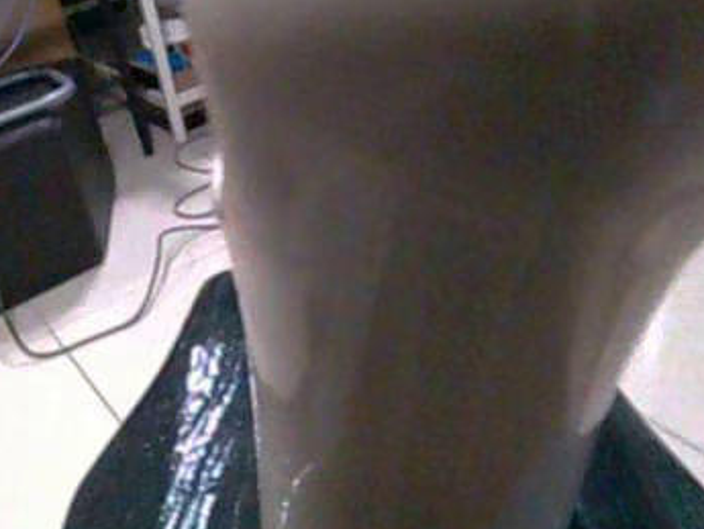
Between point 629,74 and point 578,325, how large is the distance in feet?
0.052

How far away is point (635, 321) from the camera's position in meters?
0.059

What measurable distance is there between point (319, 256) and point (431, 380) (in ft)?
0.036

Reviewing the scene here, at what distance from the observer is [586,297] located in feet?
0.170

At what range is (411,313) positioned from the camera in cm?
5.2

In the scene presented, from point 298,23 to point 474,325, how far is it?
0.021 meters

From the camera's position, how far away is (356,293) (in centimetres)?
5.2

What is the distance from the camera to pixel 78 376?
3.818 ft

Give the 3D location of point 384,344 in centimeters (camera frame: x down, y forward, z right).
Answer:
(0.5, 5.3, 0.2)

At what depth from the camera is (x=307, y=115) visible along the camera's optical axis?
47mm

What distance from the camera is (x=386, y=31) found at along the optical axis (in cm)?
4.4

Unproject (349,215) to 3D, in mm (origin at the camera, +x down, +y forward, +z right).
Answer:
(-3, 49, 0)

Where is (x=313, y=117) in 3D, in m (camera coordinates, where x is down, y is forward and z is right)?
(-0.008, 0.047, -0.002)

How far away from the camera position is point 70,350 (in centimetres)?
121.0

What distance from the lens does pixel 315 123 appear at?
4.7 cm
